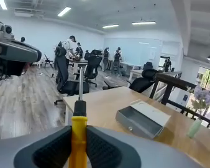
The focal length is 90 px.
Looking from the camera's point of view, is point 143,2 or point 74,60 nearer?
point 74,60

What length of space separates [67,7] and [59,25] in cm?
176.2

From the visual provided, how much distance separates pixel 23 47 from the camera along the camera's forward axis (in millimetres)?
127

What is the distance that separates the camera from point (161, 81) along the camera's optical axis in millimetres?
997

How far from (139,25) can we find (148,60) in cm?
217.4

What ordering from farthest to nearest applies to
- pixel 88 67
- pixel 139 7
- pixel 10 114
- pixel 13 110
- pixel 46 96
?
pixel 139 7, pixel 88 67, pixel 46 96, pixel 13 110, pixel 10 114

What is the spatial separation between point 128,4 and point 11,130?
598.1 cm

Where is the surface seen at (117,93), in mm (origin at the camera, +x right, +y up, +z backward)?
(131, -92, -984)

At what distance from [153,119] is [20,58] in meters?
0.654

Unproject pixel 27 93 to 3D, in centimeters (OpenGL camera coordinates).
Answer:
(-183.8, -26.6, -174.5)

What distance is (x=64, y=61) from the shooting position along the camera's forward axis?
61.88 inches

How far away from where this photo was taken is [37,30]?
11.538 ft

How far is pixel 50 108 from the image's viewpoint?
157.7 cm

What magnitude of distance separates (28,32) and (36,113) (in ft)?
14.788

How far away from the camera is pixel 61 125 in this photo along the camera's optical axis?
1.296 metres

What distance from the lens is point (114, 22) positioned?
5802 millimetres

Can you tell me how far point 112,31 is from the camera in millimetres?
6196

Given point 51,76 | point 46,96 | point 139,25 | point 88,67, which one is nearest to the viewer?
point 46,96

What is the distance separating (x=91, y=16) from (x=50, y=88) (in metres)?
5.401

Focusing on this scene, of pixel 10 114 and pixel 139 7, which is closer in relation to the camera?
pixel 10 114

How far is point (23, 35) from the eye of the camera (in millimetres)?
3100

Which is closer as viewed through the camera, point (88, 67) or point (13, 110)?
point (13, 110)

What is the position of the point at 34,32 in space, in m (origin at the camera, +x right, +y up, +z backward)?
(-3.487, 2.680, -3.428)
